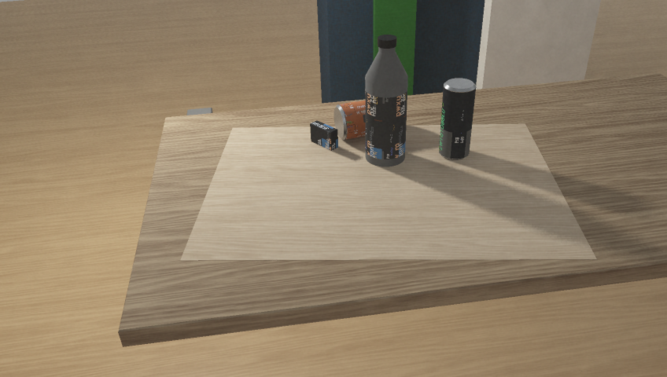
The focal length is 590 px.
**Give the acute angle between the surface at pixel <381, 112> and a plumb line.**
0 deg.

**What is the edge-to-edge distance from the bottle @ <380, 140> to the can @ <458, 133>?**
2.4 in.

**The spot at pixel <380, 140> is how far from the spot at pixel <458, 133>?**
5.3 in.

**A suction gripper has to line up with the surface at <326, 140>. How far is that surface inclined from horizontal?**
90 deg.

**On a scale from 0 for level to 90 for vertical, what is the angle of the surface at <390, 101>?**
90 deg.

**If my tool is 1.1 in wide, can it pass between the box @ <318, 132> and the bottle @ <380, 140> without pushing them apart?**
Yes.

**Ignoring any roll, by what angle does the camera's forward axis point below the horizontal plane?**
33 deg.

